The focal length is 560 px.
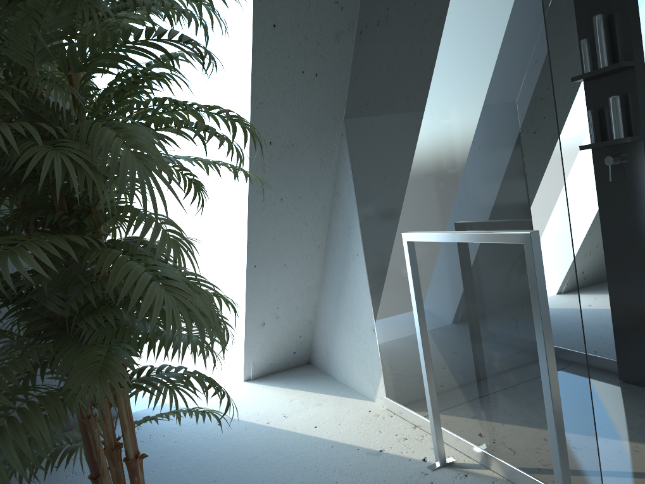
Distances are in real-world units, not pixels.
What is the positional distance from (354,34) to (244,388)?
2.06 m

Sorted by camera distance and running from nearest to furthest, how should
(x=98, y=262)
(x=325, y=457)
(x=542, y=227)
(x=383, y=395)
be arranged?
(x=98, y=262) → (x=542, y=227) → (x=325, y=457) → (x=383, y=395)

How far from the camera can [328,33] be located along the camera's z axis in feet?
7.41

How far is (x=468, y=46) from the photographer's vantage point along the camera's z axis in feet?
5.53

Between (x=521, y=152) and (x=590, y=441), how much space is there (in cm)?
81

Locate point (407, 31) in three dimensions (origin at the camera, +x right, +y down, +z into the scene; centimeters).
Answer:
(30, -74, 196)

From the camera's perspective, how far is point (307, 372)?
3.39m

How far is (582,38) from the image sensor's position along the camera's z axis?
2416 millimetres

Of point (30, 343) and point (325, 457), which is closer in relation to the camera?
point (30, 343)

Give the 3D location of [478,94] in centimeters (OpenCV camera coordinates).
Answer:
(47, -44, 168)

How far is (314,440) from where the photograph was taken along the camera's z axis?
243 cm

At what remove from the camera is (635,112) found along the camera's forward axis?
2.25 m

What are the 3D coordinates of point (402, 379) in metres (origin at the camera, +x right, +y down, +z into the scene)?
(0.35, 0.60, 2.46)

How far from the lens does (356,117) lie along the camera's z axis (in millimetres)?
2419

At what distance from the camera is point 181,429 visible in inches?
110

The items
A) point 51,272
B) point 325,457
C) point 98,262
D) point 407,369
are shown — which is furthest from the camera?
point 407,369

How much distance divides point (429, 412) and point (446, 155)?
36.2 inches

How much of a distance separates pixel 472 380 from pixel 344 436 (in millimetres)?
714

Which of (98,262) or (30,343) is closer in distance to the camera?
(98,262)

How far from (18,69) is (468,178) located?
1284mm

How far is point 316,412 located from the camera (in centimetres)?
275

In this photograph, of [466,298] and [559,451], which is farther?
[466,298]

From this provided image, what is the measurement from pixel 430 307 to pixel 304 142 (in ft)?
3.09
